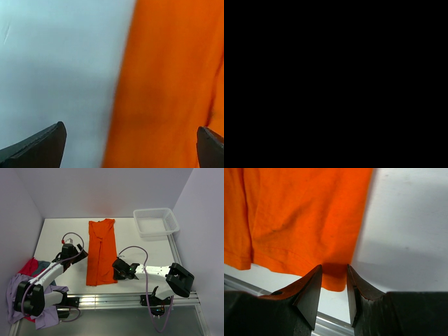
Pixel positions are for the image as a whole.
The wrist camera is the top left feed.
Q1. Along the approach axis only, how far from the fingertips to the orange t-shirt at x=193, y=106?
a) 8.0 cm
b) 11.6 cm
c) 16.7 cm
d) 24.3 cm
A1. a)

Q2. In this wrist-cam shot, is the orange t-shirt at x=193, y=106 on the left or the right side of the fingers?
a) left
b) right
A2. b)

